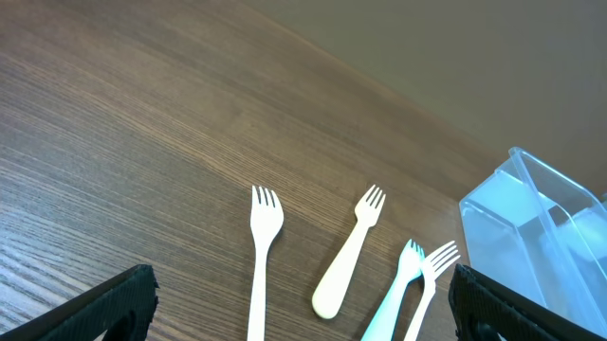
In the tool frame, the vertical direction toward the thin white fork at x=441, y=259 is down.
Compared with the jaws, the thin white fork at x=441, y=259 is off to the right.
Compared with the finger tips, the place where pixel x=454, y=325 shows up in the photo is lower.
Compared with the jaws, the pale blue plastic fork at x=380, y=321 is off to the right.
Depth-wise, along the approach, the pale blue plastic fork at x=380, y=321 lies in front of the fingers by 93 mm.
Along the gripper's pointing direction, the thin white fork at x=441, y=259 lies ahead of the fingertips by 172 mm.
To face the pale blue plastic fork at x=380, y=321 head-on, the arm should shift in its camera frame down.
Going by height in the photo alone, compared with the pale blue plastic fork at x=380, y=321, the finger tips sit higher.
